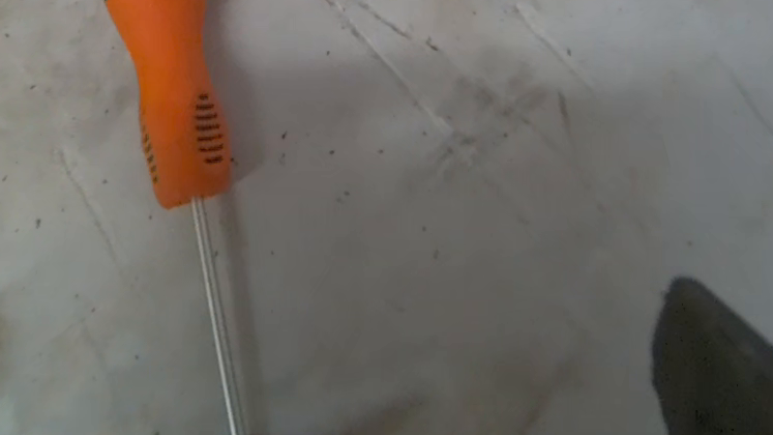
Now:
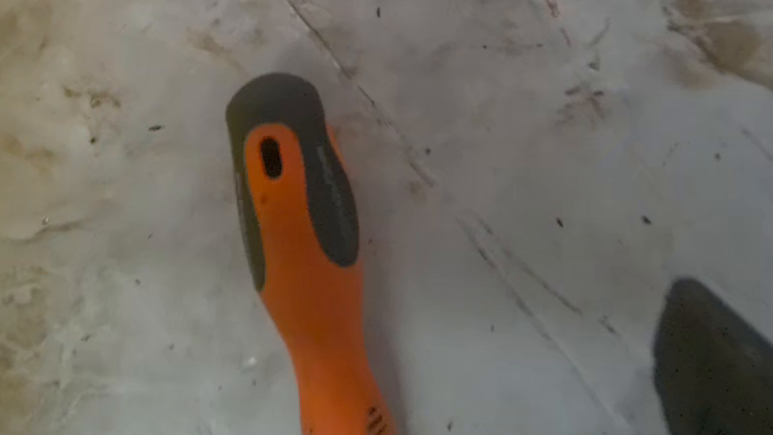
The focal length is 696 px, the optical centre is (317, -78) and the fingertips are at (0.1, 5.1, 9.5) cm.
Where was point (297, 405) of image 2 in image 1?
[137, 101]
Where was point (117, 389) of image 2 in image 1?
out of view
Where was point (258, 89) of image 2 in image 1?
out of view
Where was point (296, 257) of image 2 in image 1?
out of view
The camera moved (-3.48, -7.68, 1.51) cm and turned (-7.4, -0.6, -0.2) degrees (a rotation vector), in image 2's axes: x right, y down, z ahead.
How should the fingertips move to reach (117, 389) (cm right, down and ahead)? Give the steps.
Match in image 1: out of view, so can't triangulate
Estimated depth ~ 16.1 cm
Right of the camera ~ -4.6 cm
Down from the camera ~ 10.1 cm
Offset = (right, down, depth) - fingertips = (-4.6, 10.1, 16.1) - (0.1, 5.1, 9.5) = (-4.7, 5.0, 6.6) cm
Is that point where the fingertips would close? no
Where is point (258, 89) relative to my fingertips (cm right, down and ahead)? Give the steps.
Match in image 1: out of view, so can't triangulate
Estimated depth ~ 15.6 cm
Right of the camera ~ -1.3 cm
Down from the camera ~ 3.5 cm
Offset = (right, down, depth) - fingertips = (-1.3, 3.5, 15.6) - (0.1, 5.1, 9.5) = (-1.4, -1.6, 6.1) cm
Is that point where the fingertips would close? no
